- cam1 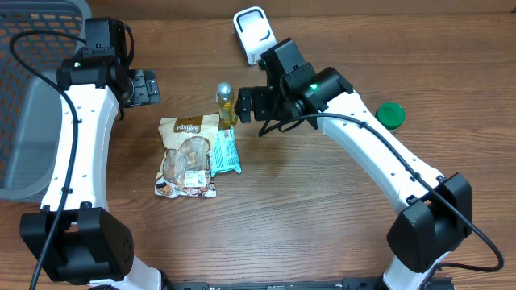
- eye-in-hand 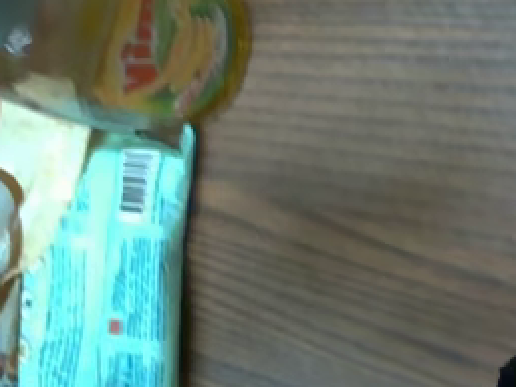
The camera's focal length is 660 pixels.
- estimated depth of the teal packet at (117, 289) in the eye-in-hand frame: 264 millimetres
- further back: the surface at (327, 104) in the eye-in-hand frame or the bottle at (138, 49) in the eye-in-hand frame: the surface at (327, 104) in the eye-in-hand frame
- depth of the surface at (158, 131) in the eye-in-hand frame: 276 millimetres
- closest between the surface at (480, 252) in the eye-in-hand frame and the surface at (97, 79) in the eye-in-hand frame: the surface at (97, 79) in the eye-in-hand frame
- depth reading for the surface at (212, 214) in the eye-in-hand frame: 275 millimetres
